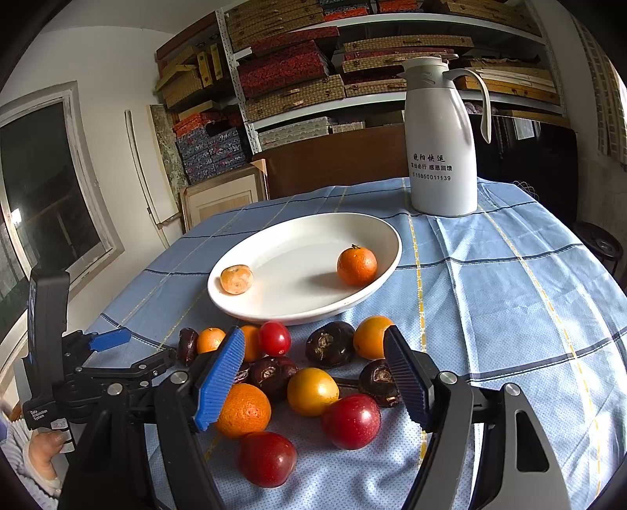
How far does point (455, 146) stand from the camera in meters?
0.32

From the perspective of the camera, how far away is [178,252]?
0.54 meters

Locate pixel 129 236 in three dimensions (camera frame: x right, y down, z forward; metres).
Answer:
(-1.089, -0.180, 1.099)

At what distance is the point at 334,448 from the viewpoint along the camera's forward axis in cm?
13.2

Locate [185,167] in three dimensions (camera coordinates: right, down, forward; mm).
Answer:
(-920, -710, 1429)

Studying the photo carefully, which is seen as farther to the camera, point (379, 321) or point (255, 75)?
point (255, 75)

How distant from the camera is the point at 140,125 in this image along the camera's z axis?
40.05 inches

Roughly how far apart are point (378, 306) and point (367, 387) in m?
0.11

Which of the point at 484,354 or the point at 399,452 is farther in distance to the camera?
the point at 484,354

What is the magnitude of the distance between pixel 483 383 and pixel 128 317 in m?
0.52

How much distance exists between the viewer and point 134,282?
45.8 cm

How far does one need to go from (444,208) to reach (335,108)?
964 mm

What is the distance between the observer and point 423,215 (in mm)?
408

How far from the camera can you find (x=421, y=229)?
367mm

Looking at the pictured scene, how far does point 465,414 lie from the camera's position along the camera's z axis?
54 millimetres

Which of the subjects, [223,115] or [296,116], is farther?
[223,115]

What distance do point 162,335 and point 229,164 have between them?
135.2cm

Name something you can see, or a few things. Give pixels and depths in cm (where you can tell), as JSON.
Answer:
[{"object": "white plate", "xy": [298, 309]}, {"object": "white jug", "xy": [441, 149], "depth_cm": 32.8}]
